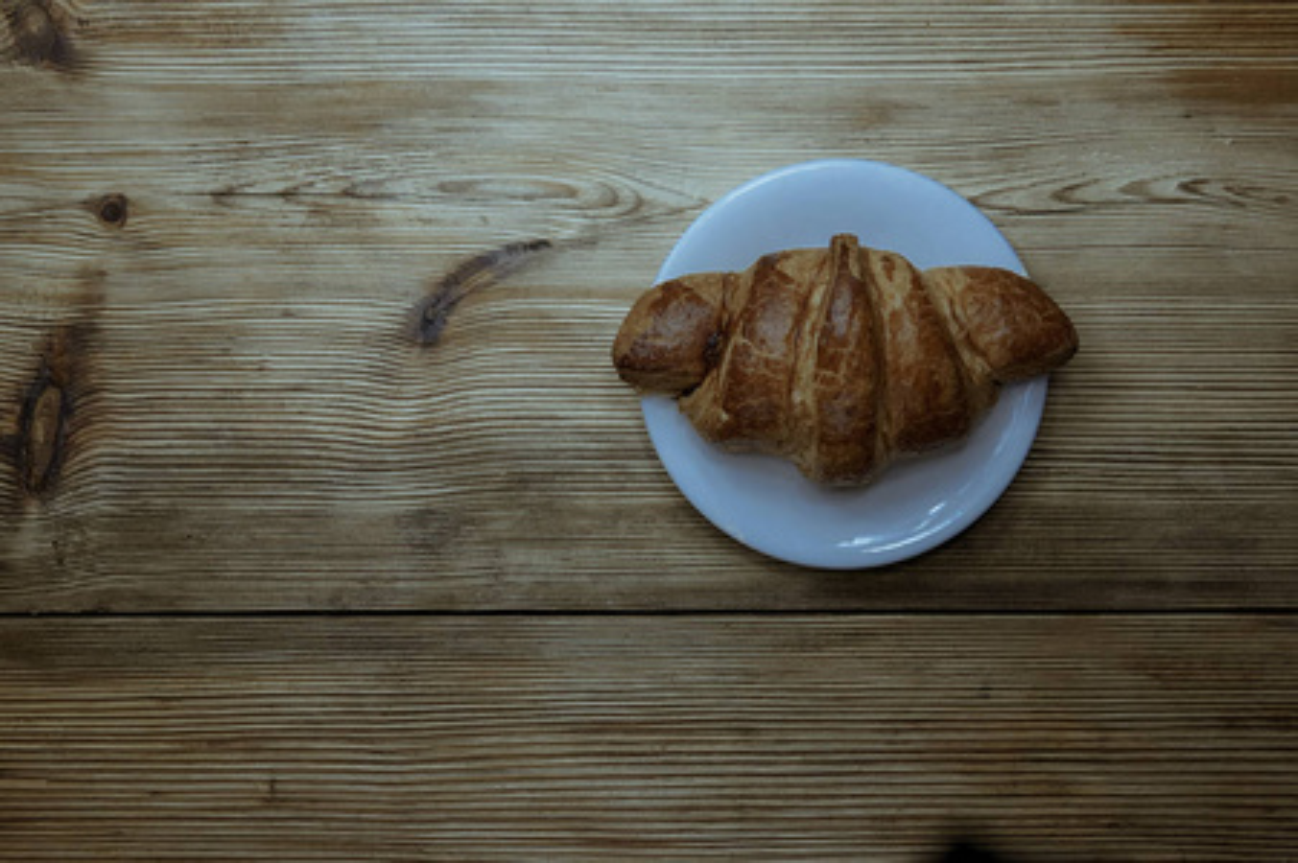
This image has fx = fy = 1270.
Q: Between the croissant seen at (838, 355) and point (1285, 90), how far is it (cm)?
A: 24.7 centimeters.
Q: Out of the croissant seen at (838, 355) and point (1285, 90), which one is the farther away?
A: Point (1285, 90).
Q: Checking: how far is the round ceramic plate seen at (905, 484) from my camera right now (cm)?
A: 48.6 centimeters.
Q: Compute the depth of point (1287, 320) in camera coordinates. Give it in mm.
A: 518 millimeters.
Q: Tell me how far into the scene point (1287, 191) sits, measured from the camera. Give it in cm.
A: 52.4 centimeters.
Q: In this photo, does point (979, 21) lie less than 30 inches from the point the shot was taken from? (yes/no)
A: Yes.
